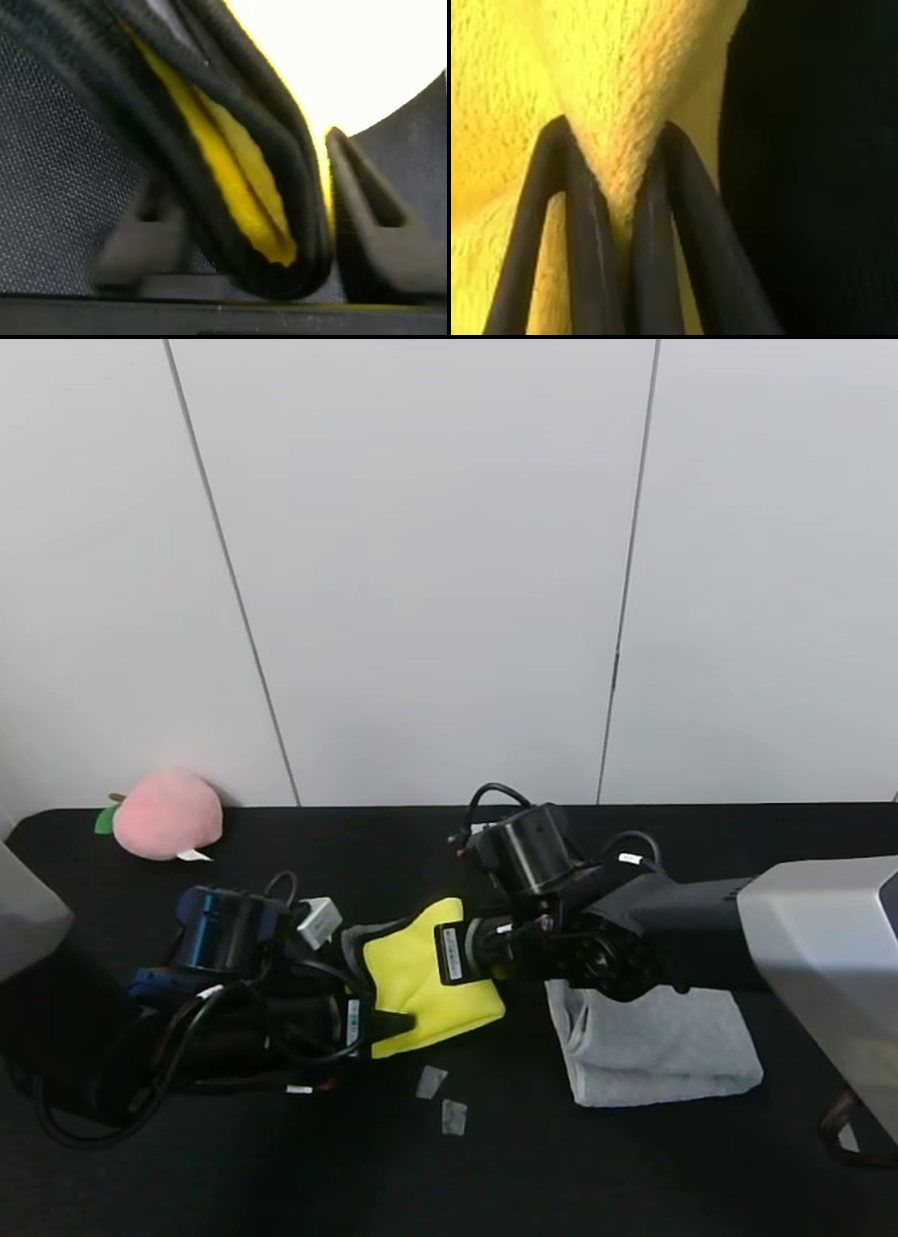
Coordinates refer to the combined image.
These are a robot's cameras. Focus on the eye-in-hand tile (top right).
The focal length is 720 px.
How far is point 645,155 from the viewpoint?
116 millimetres

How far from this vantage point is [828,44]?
144 mm

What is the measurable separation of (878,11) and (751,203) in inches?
1.70

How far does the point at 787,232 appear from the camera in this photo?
0.144 m

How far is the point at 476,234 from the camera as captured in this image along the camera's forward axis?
0.132 metres

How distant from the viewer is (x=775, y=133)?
0.474 feet

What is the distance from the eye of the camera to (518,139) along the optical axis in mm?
135

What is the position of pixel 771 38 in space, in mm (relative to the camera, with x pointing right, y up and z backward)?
(18, 25, -145)

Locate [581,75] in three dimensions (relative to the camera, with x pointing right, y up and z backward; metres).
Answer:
(-0.016, 0.015, -0.117)

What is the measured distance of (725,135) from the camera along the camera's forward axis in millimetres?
146

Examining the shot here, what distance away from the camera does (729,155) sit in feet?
0.478

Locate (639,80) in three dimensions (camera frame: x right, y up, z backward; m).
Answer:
(-0.006, 0.014, -0.117)

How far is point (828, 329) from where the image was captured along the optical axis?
0.143 meters
